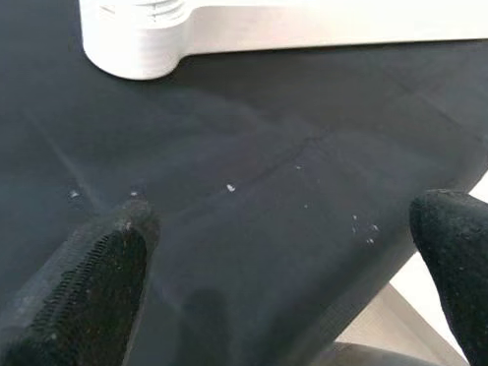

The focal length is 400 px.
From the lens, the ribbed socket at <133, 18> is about 205 millimetres away.
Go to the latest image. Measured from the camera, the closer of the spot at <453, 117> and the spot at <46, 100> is the spot at <46, 100>.
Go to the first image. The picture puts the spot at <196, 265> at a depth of 182 millimetres.
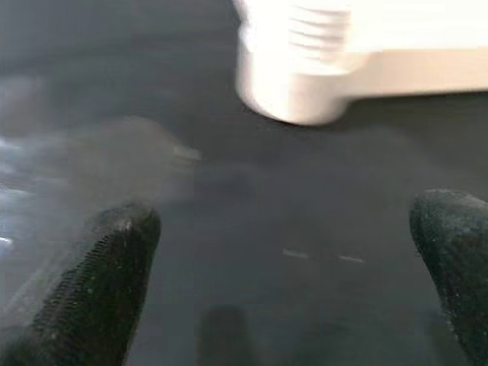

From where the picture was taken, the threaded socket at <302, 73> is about 204 millimetres away.
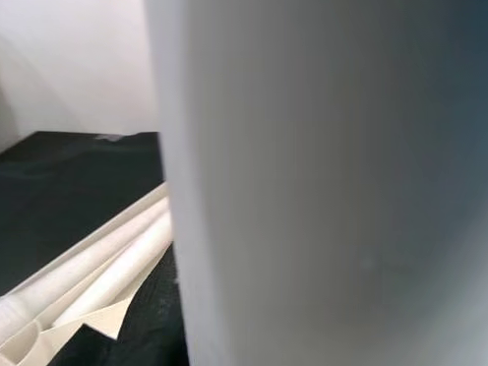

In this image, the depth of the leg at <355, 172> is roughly 51 millimetres.
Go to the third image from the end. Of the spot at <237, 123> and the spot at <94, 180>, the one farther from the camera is the spot at <237, 123>.
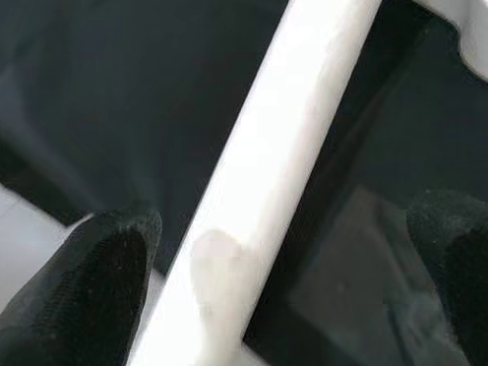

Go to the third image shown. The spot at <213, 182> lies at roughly 58 millimetres from the camera.
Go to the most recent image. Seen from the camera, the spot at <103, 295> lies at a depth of 74 millimetres.
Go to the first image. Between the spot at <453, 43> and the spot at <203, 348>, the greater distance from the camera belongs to the spot at <453, 43>.
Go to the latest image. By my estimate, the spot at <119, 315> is 80 millimetres from the camera.
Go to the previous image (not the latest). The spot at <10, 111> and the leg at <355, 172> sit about 917 millimetres from each other.
